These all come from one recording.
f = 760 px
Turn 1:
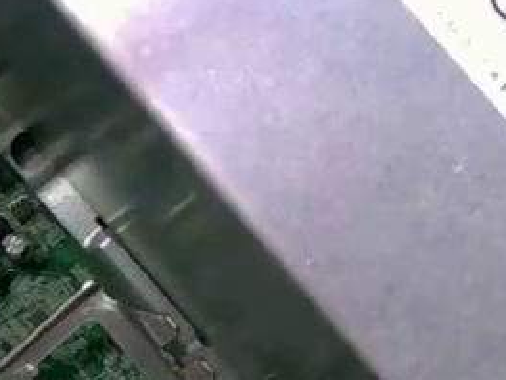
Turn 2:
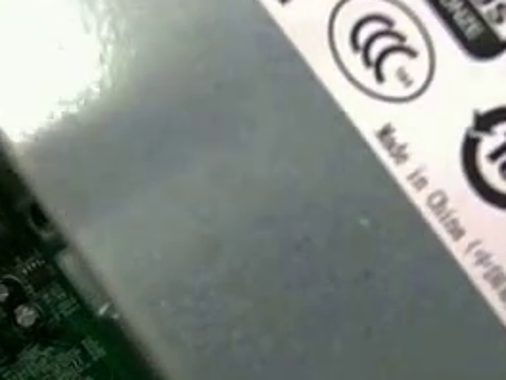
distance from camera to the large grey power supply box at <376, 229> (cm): 5
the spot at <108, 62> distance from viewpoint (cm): 5
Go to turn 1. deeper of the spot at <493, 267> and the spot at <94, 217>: spot at <94, 217>
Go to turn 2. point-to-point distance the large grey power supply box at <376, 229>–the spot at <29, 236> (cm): 15
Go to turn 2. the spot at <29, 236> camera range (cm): 19
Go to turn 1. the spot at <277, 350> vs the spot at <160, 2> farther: spot at <277, 350>
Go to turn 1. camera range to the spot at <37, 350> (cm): 18
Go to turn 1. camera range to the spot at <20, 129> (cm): 20
